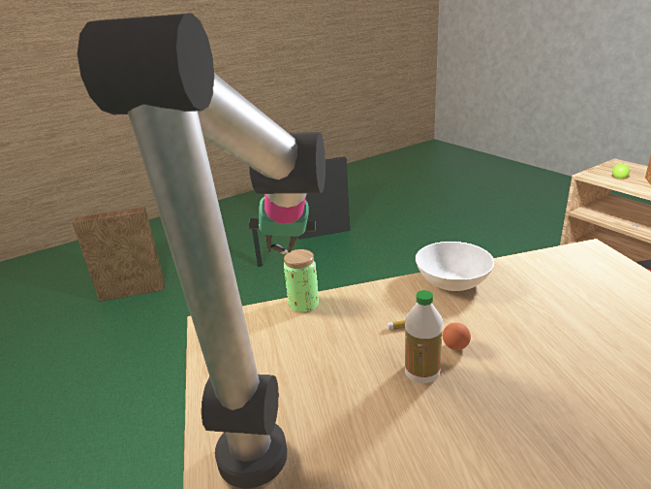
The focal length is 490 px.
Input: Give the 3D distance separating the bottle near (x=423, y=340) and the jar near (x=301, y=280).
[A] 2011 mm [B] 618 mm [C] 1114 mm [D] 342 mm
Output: D
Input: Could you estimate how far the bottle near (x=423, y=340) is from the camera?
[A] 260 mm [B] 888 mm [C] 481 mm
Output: B
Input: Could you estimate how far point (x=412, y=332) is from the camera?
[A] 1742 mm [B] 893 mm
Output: B
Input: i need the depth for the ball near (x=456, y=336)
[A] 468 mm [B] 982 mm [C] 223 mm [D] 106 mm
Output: B
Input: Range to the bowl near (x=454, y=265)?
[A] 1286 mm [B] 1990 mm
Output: A
